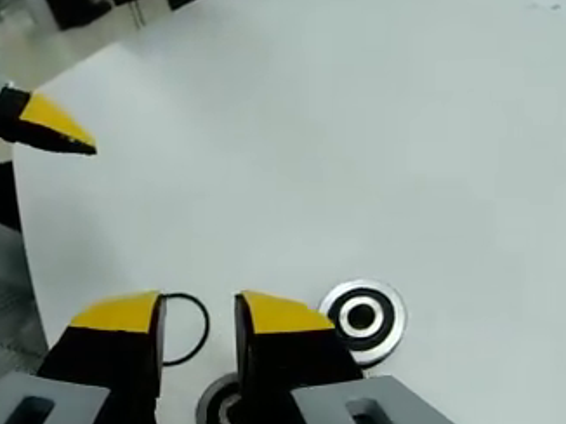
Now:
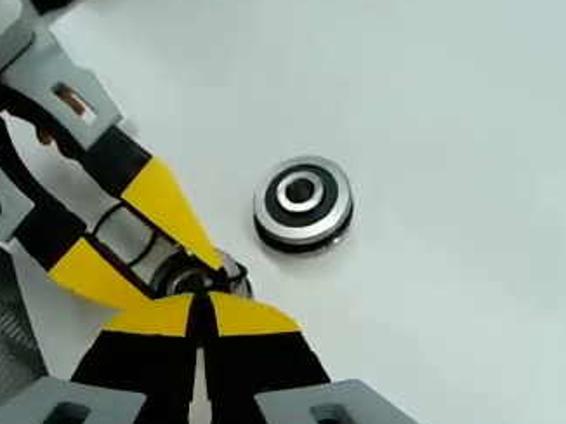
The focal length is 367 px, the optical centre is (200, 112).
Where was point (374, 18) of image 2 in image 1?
[429, 113]
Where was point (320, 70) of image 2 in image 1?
[376, 170]
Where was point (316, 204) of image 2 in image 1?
[375, 331]
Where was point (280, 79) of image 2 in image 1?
[336, 175]
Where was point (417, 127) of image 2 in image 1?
[467, 245]
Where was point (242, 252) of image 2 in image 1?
hidden
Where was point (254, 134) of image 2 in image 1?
[308, 237]
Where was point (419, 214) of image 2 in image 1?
[460, 334]
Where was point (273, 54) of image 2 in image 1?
[328, 144]
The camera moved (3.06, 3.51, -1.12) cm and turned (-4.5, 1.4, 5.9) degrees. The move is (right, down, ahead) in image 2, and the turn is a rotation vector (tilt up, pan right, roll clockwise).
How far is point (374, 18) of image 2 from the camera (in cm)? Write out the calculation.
In image 1: (429, 113)
Lens distortion: too large to triangulate
Depth by eye: about 24.0 cm
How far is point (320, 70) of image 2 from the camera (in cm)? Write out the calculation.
In image 1: (376, 170)
Lens distortion: too large to triangulate
Depth by eye: about 22.3 cm
